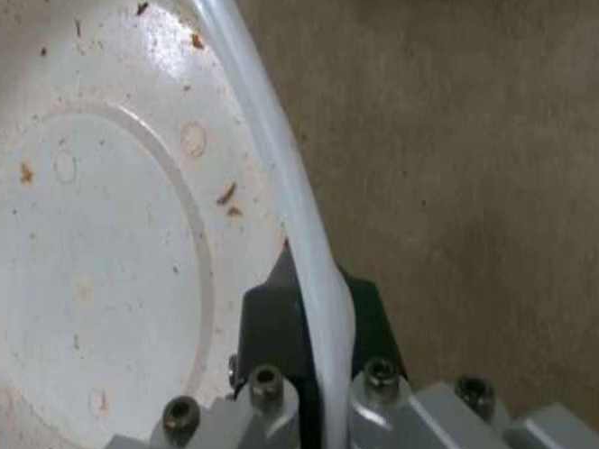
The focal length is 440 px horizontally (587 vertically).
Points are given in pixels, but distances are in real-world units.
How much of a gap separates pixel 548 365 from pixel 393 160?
310 millimetres

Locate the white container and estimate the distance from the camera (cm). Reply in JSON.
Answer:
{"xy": [69, 255], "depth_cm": 18.5}

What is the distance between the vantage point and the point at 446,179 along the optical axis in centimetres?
68.1

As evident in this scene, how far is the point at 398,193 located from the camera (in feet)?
2.321

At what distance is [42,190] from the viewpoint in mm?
184

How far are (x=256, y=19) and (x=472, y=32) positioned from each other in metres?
0.344

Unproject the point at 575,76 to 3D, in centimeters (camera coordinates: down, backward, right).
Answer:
(-14.8, -61.6, 36.6)

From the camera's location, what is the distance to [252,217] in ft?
0.580

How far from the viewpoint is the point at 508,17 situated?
25.18 inches

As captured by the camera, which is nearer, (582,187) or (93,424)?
(93,424)

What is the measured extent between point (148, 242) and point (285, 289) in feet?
0.288

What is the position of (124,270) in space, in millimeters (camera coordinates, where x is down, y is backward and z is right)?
(15, -183, -75)

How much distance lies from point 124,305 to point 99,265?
0.67 inches

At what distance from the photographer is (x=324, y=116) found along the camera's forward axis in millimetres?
742

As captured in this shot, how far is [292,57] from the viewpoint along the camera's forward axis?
0.752 metres

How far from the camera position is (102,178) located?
0.181 meters

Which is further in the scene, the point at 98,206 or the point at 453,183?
the point at 453,183
